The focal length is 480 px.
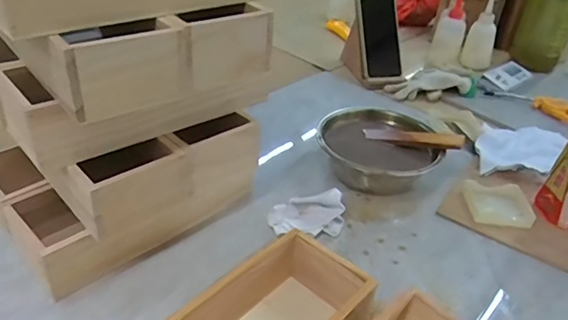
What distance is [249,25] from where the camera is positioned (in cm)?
44.9

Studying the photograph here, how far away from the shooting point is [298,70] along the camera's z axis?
1.02 m

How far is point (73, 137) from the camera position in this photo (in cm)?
42.9

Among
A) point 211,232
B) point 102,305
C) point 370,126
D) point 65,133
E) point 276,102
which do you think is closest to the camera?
point 65,133

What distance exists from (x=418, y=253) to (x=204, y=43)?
346 millimetres

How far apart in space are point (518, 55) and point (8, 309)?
1168mm

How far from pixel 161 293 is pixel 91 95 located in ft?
0.77

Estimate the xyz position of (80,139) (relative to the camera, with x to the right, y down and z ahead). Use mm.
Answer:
(-185, -19, 434)

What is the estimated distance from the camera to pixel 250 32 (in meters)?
0.46

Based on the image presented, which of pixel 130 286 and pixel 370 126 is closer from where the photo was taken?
pixel 130 286

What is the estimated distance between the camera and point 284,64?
3.367 feet

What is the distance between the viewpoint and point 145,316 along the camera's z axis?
0.48m

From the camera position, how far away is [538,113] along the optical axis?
91.4cm

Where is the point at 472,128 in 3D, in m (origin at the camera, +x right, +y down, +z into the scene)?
(0.341, -0.057, 0.862)

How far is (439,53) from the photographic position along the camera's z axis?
1.11 metres

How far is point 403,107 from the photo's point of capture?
2.919 feet

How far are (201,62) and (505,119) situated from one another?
715mm

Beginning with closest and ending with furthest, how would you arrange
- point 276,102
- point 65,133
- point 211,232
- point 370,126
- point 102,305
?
1. point 65,133
2. point 102,305
3. point 211,232
4. point 370,126
5. point 276,102

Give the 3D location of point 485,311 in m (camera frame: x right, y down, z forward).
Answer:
(0.215, 0.162, 0.509)

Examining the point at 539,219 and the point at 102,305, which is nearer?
the point at 102,305

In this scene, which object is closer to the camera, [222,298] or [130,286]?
[222,298]

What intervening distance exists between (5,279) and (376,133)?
19.95 inches

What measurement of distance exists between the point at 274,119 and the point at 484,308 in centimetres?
46.9
